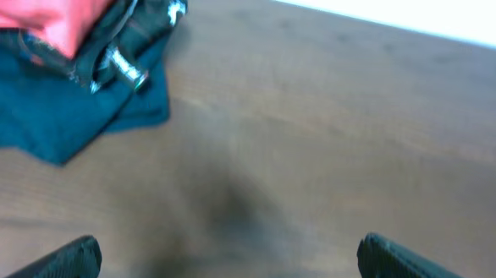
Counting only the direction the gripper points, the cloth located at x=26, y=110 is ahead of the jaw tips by 170 mm.
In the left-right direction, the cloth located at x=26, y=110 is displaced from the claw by 187 mm to the left.
